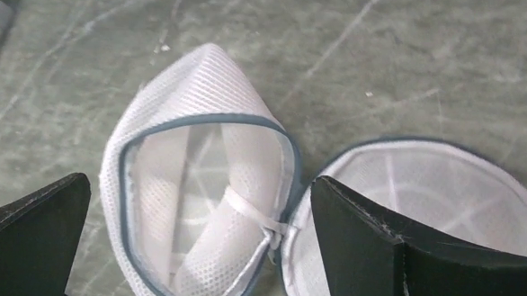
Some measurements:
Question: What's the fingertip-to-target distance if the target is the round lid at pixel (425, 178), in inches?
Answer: 7.0 in.

